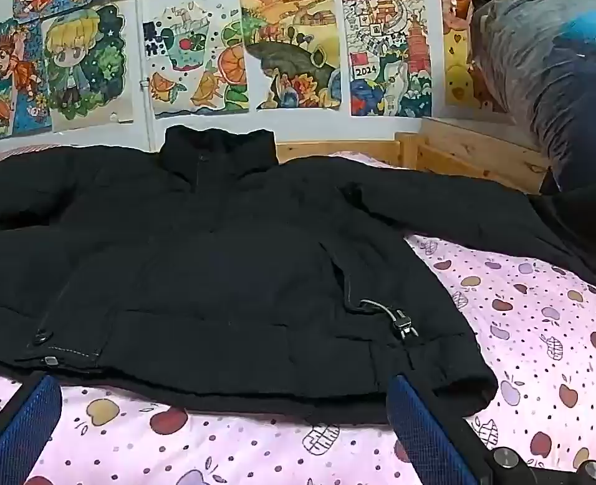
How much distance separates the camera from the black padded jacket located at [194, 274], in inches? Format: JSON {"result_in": 9.4}
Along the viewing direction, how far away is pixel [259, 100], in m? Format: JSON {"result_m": 0.980}
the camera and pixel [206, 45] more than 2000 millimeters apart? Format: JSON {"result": false}
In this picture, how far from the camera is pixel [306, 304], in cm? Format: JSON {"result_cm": 22.6}
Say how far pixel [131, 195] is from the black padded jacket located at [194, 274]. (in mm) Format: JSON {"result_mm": 405}
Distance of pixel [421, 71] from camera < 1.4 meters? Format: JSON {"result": true}
